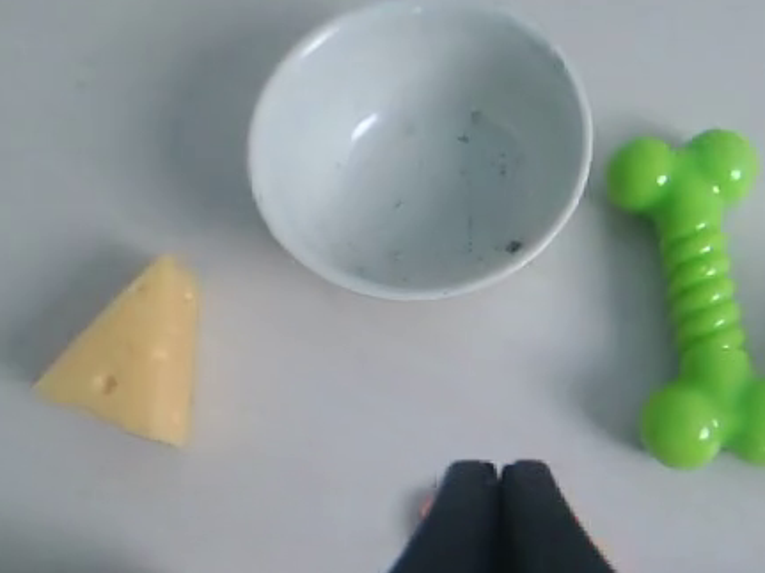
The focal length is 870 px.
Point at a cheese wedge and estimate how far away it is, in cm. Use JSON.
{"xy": [125, 371], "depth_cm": 31.9}
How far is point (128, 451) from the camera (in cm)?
34.2
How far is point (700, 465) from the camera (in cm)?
31.2
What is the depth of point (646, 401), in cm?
32.0
